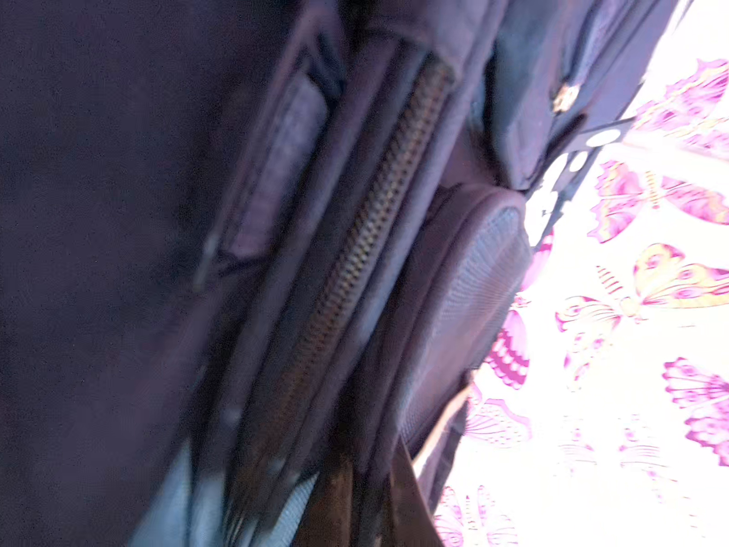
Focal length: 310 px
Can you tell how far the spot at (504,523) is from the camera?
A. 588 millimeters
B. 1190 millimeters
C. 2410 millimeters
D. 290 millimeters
A. 588 millimeters
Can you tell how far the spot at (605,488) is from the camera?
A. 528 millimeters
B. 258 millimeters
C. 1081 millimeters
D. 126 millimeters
A. 528 millimeters
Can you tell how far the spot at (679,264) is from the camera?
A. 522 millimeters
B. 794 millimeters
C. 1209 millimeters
A. 522 millimeters
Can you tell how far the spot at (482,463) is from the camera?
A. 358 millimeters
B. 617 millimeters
B. 617 millimeters
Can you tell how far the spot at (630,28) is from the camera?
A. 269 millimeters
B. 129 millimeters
B. 129 millimeters
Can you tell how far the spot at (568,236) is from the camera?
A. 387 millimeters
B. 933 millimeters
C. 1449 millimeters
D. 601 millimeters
D. 601 millimeters
